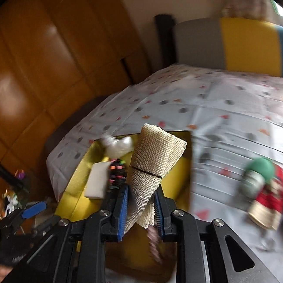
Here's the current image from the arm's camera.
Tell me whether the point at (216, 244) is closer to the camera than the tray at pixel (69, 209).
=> yes
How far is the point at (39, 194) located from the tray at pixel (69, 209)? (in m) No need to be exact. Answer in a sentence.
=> The estimated distance from the tray at pixel (69, 209) to the point at (39, 194) is 0.80 m.
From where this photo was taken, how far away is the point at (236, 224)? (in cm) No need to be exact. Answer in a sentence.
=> The camera sees the point at (236, 224) at a depth of 15 cm.
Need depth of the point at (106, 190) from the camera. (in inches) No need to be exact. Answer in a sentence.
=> Along the camera's viewing axis, the point at (106, 190) is 11 in out.
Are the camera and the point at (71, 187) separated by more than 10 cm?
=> yes
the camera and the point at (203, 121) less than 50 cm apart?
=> yes
